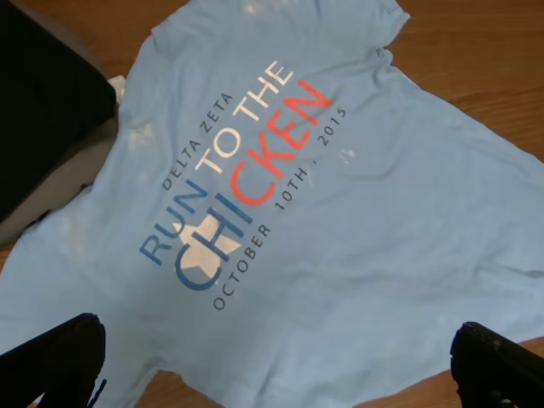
<question>How far are you from the blue fabric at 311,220? Measure from the fingertips.</question>
<answer>approximately 384 millimetres</answer>
<question>How far are you from the black cloth at 14,96? Measure from the fingertips.</question>
<answer>approximately 376 millimetres</answer>
